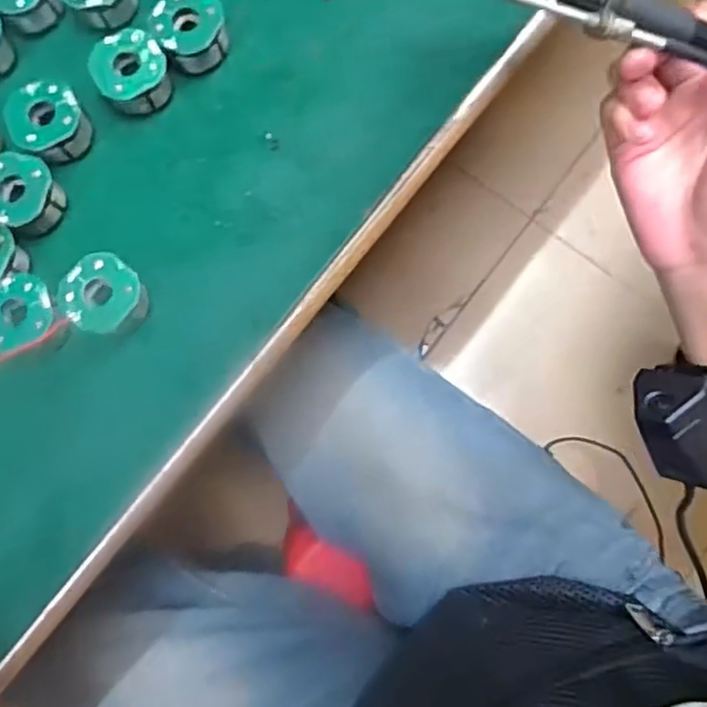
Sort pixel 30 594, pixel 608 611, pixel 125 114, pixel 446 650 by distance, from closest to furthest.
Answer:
pixel 30 594, pixel 125 114, pixel 608 611, pixel 446 650

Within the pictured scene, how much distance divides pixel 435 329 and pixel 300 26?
2.573 feet

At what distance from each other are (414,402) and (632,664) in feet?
0.702

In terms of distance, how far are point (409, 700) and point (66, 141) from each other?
40.0 cm

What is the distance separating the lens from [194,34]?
0.940 feet

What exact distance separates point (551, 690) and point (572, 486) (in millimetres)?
139

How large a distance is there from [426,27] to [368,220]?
95mm

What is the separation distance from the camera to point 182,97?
304mm

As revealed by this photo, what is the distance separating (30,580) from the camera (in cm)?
27.2

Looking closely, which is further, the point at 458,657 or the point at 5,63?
the point at 458,657

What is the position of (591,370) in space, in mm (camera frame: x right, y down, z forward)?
(307, 22, 844)

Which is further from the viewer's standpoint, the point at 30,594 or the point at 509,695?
the point at 509,695

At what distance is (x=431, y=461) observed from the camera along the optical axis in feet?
1.548

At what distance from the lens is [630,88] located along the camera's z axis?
27.2 cm

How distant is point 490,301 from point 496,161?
0.804 ft

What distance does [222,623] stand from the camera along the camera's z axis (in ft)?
1.591

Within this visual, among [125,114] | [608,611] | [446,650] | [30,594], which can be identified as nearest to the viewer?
[30,594]

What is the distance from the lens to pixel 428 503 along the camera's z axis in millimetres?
469

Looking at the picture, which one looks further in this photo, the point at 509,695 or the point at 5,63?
the point at 509,695

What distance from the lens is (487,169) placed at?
1.086 meters

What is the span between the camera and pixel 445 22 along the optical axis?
0.296 m

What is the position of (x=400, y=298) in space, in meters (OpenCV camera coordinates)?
(0.092, -0.108, 1.290)

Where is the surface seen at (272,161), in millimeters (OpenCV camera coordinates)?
(-36, -86, 297)
